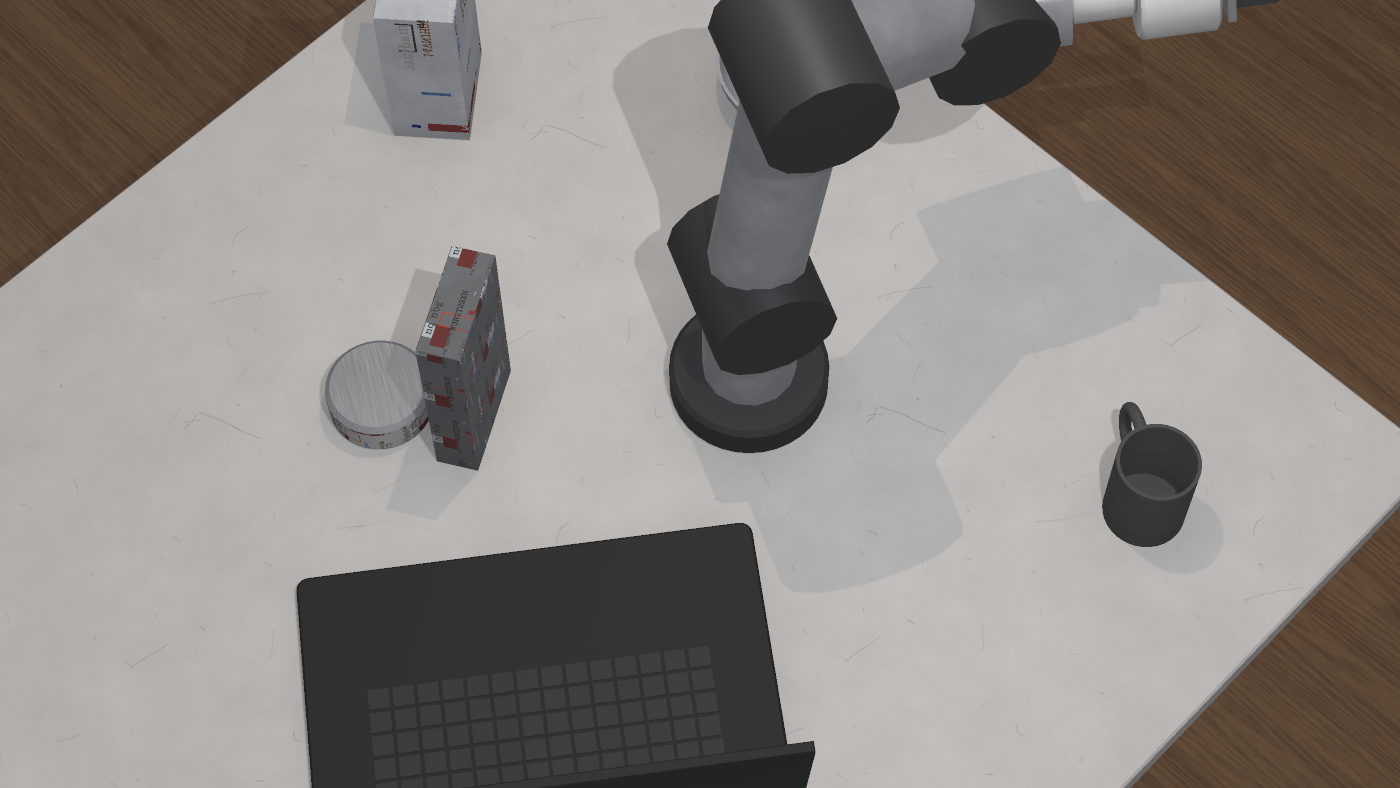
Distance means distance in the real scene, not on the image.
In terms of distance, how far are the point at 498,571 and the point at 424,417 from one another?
0.483 ft

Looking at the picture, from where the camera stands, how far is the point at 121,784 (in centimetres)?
207.9

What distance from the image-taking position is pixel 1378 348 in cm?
330.3

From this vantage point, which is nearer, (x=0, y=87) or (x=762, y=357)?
(x=762, y=357)

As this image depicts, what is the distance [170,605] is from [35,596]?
0.107 m

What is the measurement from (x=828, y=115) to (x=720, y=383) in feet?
1.317

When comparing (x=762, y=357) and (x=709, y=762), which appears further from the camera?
(x=762, y=357)

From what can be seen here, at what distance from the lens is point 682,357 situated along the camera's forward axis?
7.250 feet

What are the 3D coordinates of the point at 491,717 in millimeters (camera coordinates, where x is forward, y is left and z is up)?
(2089, 158, -246)

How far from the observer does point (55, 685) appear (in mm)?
2116

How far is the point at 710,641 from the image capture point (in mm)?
2119

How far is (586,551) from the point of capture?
215.5 centimetres

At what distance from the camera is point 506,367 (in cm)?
222.2

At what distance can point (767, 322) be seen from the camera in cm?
204.0

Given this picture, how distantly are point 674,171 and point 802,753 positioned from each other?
0.656 m

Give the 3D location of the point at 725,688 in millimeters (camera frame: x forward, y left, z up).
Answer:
(2101, -19, -225)
